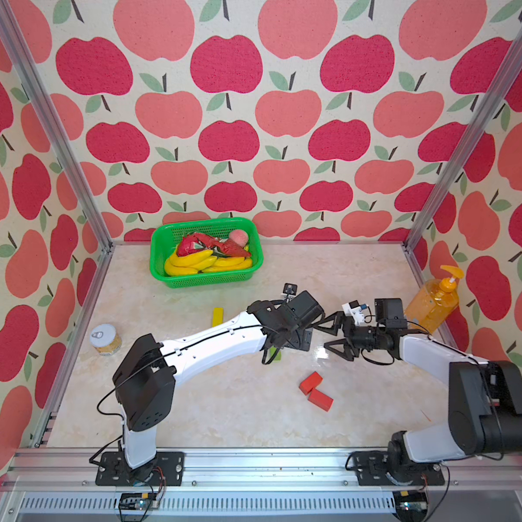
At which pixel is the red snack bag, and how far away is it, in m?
(198, 242), 1.100 m
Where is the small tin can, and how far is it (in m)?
(104, 337), 0.918 m
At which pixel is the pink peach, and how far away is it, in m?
(240, 236), 1.156 m
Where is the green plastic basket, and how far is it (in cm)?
(166, 235), 115.3 cm
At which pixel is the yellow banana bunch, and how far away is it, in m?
(196, 262), 1.064 m
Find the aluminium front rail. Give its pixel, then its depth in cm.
(488, 491), 78.1 cm
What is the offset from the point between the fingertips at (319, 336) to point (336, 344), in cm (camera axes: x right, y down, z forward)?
5.4, 2.7, 1.3
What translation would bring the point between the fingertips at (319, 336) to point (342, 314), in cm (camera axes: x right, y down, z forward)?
4.3, -6.9, -6.6
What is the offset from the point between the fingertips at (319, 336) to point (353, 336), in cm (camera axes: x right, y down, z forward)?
6.8, -1.3, -8.0
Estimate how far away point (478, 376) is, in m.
0.47
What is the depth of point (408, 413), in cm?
84.9
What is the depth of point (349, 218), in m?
1.19
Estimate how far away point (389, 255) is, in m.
1.20
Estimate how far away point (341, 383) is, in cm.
89.1
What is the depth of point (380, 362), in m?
0.74
